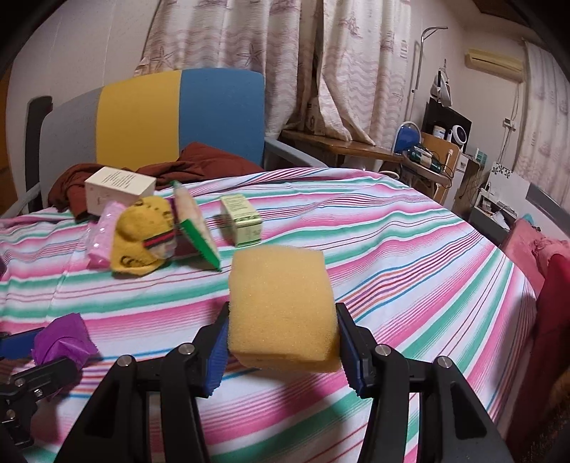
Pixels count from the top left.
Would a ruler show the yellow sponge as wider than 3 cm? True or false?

True.

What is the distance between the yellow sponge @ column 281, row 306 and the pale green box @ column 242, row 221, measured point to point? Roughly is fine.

About 14 cm.

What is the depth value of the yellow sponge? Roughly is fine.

About 11 cm.

